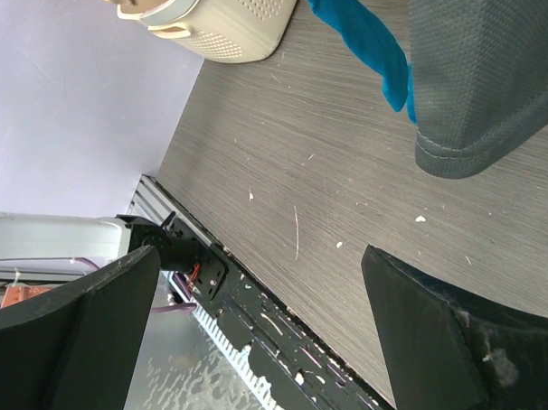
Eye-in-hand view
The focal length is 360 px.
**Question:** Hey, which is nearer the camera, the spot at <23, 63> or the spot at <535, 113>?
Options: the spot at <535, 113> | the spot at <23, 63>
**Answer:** the spot at <535, 113>

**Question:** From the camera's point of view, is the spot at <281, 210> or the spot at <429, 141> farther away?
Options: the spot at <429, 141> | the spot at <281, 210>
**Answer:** the spot at <281, 210>

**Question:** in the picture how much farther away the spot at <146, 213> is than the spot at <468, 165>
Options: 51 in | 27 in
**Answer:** 27 in

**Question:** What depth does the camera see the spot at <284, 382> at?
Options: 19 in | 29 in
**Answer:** 19 in

